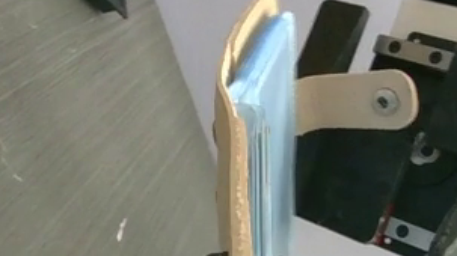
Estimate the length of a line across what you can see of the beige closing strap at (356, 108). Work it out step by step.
Actual span: about 2.4 cm
Endpoints: (355, 73), (358, 129)
Span in the image = sqrt((358 - 355)^2 + (129 - 73)^2) = 56 px
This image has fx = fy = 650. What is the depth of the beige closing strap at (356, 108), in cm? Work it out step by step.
Distance from the camera = focal length * actual span / span in the image = 650 * 2.4 / 56 = 27.9 cm
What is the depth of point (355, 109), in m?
0.278
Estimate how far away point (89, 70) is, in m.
0.533
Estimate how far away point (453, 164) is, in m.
0.287
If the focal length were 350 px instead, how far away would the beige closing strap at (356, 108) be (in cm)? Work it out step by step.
Distance from the camera = focal length * actual span / span in the image = 350 * 2.4 / 56 = 15.0 cm
